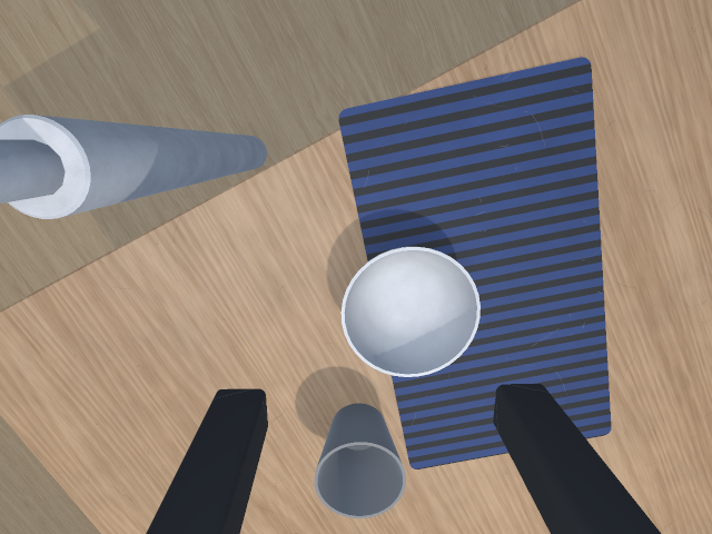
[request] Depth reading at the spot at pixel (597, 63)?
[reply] approx. 38.4 centimetres
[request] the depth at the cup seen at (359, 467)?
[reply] approx. 46.2 centimetres
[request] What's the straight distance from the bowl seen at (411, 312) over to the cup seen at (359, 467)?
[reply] approx. 17.7 centimetres
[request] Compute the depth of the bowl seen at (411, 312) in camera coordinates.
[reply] approx. 43.9 centimetres
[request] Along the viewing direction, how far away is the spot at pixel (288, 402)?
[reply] approx. 47.1 centimetres
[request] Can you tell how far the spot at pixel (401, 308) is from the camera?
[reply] approx. 43.7 centimetres
